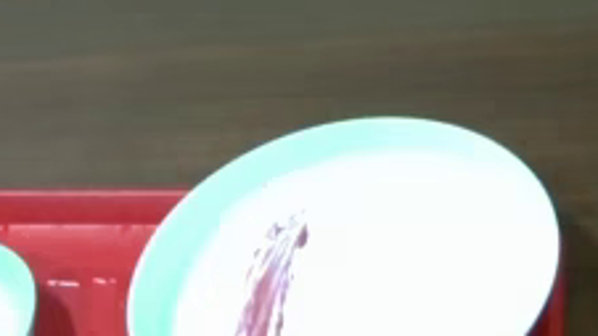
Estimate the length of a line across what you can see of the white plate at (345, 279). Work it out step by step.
Real size ~ 18.0 cm
Opposite edges: (133, 283), (551, 283)
Size in pixels = 551 - 133 = 418 px
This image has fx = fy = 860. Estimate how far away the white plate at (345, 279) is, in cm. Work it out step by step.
Distance = focal length * real size / size in pixels = 860 * 18.0 / 418 = 37.0 cm
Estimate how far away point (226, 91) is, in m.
0.600
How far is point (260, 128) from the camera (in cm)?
54.3
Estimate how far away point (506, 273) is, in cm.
35.5
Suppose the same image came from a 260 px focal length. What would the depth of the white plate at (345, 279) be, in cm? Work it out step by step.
Distance = focal length * real size / size in pixels = 260 * 18.0 / 418 = 11.2 cm
